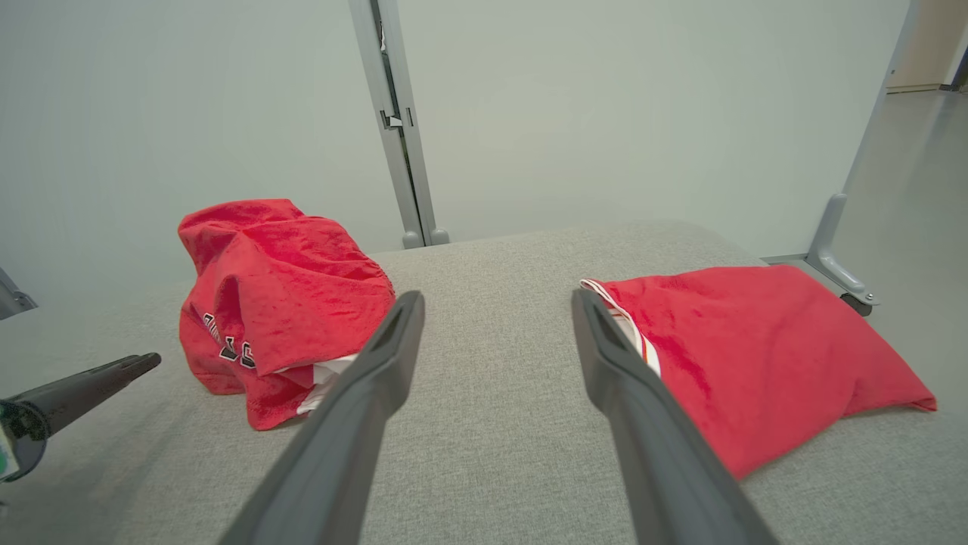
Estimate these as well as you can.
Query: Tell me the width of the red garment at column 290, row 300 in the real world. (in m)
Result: My estimate is 0.169 m.
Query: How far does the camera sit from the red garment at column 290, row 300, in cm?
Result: 26.6 cm.
